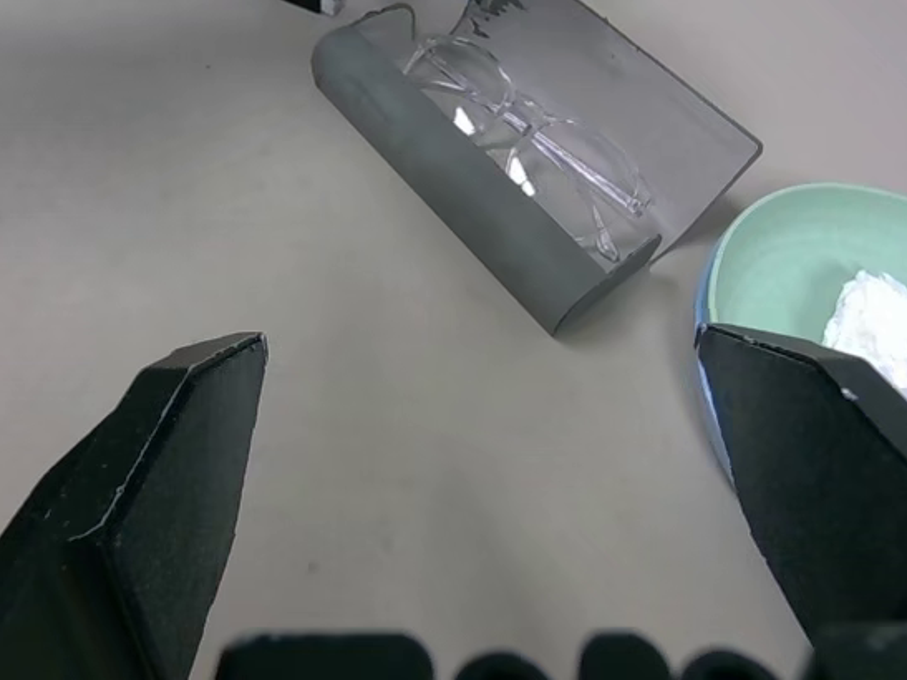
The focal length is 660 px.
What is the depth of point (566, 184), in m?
0.28
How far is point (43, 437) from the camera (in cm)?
18.4
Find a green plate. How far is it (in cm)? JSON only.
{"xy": [788, 256], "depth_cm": 25.8}
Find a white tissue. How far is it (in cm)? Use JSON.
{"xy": [881, 324], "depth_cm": 25.6}
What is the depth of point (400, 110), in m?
0.24
